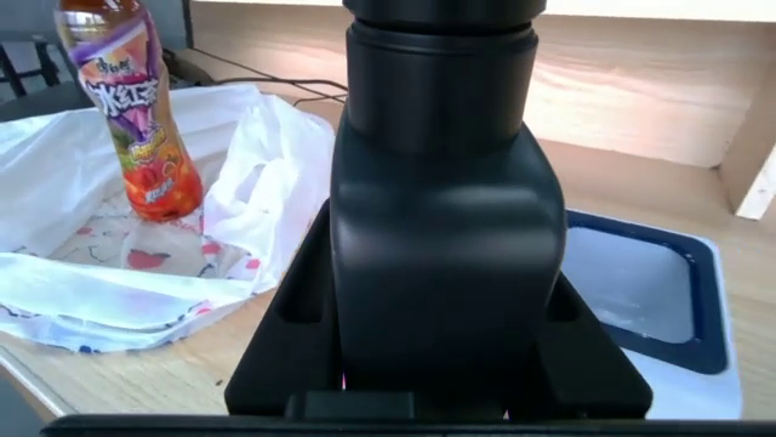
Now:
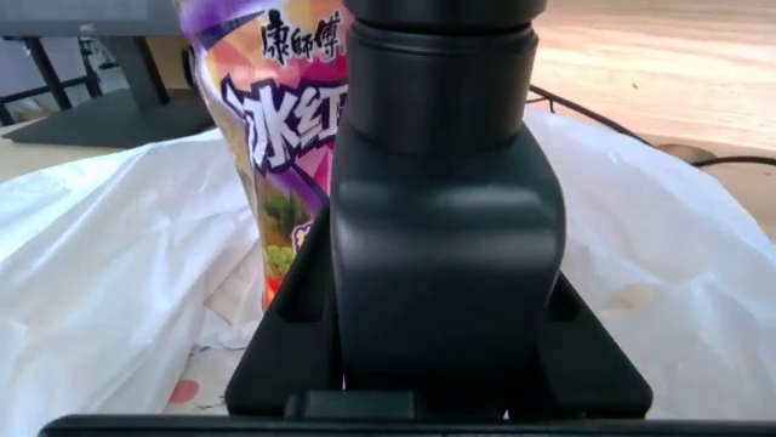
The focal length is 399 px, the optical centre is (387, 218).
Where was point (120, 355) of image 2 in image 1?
[53, 216]
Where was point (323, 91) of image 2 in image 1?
[127, 86]
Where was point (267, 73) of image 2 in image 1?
[102, 79]
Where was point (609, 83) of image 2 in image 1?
hidden
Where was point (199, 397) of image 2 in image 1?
[92, 232]
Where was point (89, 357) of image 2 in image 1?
[36, 215]
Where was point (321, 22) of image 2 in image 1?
[121, 61]
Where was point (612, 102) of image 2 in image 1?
hidden
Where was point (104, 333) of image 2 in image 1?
[44, 206]
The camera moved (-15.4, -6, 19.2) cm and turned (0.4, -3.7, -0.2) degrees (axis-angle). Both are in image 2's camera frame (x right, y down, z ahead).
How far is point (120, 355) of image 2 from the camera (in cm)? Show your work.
In image 1: (53, 216)
Lens distortion: small
Without the rotation = (53, 216) rotated by (-0.4, 3.7, 0.2) degrees = (95, 218)
Disparity in y = 218 - 355 = -137 px
Pixels from centre = 218 - 218 = 0 px
Depth = (focal length · move down - pixels from centre · move ahead) / disparity = (399 · (-6) - 0 · 19.2) / (-137) = (-2394 - 0) / (-137) = -2394 / (-137) = 17.5 cm
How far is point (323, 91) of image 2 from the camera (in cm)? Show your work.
In image 1: (127, 86)
Lens distortion: small
Without the rotation = (127, 86) rotated by (-0.4, 3.7, 0.2) degrees = (163, 93)
Disparity in x = 163 - 323 = -160 px
Pixels from centre = 163 - 387 = -224 px
Depth = (focal length · move right - pixels from centre · move ahead) / disparity = (399 · (-15.4) - (-224) · 19.2) / (-160) = (-6144.6 - (-4300.8)) / (-160) = -1843.8 / (-160) = 11.5 cm
